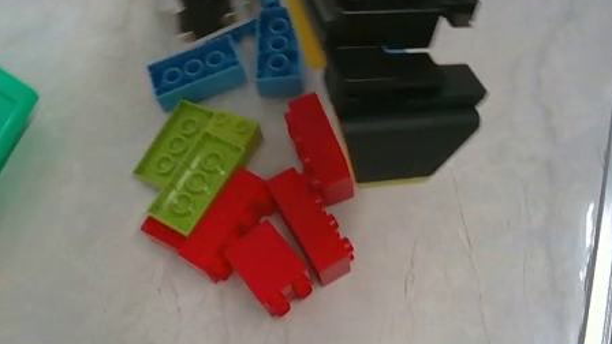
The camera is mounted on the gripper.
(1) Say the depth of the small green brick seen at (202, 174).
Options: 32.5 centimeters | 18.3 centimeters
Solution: 32.5 centimeters
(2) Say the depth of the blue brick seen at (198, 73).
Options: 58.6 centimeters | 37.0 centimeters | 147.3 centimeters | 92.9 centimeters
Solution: 37.0 centimeters
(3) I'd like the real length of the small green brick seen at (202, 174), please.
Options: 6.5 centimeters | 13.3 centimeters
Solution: 6.5 centimeters
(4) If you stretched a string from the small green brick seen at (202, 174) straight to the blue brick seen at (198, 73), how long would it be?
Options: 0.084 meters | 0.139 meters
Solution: 0.084 meters
